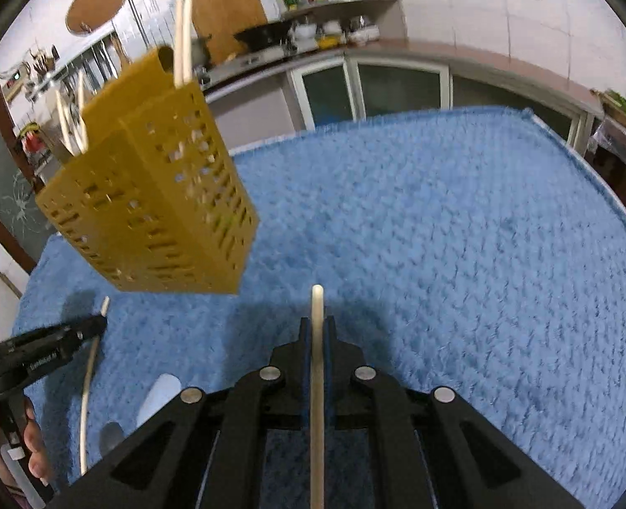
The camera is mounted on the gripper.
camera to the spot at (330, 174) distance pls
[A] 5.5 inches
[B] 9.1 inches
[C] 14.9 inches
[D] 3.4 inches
B
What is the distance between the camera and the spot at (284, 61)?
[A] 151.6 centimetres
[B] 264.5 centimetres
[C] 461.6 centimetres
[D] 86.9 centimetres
D
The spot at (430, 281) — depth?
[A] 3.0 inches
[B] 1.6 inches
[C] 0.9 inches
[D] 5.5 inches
D
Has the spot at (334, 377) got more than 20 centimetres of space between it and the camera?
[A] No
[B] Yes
A
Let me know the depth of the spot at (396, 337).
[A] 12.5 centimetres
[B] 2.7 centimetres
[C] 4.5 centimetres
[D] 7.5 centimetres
A
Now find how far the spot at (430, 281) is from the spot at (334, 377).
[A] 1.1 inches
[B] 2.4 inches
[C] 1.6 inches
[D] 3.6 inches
D
